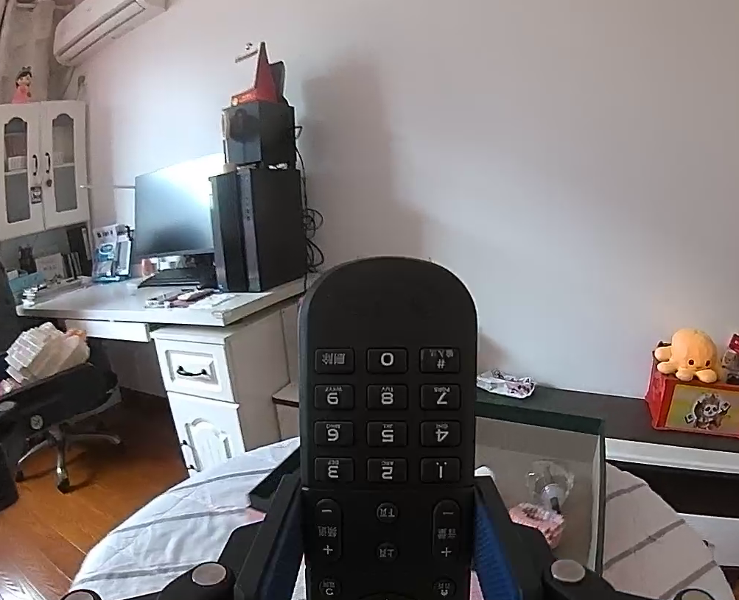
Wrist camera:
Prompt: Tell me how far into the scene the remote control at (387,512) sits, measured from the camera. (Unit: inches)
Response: 3.8 in

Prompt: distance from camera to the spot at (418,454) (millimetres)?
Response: 100 mm

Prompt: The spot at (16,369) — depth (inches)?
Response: 5.5 in

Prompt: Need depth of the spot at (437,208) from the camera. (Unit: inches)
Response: 54.6 in

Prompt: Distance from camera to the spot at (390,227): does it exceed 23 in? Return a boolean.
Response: True

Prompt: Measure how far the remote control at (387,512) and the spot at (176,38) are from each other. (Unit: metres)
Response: 2.197 m

